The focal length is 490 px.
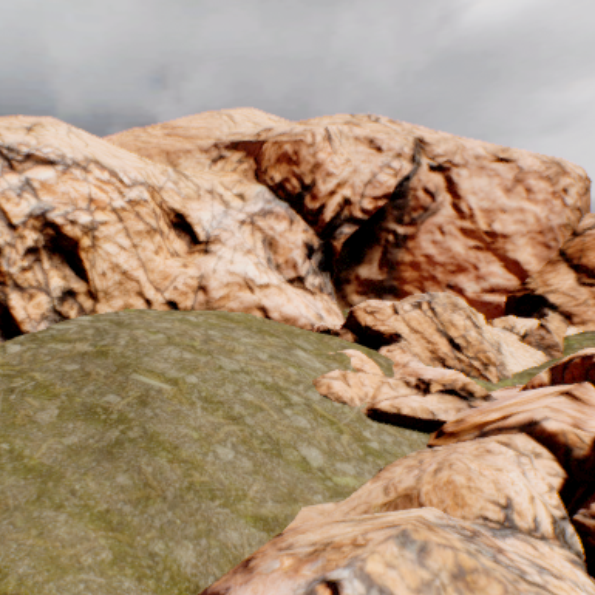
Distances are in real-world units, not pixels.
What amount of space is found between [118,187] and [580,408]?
25624 millimetres

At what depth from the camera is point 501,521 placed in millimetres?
11860

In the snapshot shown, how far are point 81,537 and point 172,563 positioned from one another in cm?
246

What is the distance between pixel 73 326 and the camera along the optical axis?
78.8 feet

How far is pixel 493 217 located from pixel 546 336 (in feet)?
39.2

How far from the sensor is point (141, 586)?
1070 centimetres

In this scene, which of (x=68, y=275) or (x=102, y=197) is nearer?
(x=68, y=275)

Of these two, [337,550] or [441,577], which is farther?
[337,550]

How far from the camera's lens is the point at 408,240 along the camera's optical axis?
4198 cm

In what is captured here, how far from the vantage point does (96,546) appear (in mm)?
11430

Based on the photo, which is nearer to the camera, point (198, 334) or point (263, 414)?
point (263, 414)

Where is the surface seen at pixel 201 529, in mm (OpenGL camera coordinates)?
(-2595, -6249, -12579)

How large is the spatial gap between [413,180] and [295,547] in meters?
39.8

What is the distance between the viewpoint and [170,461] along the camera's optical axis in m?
14.7

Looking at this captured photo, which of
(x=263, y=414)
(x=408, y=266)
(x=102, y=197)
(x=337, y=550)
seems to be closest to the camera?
(x=337, y=550)

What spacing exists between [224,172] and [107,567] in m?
35.0

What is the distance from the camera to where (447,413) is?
20.7 metres

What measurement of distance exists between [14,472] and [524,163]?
43801 millimetres

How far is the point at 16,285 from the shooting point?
23502mm

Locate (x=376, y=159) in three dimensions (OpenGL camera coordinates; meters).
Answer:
(5.87, 10.54, -40.82)

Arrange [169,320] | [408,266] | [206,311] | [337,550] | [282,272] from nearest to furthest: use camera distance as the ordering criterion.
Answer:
[337,550]
[169,320]
[206,311]
[282,272]
[408,266]

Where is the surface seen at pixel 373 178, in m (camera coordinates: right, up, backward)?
(5.64, 9.10, -40.65)

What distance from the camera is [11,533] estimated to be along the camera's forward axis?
1131 cm
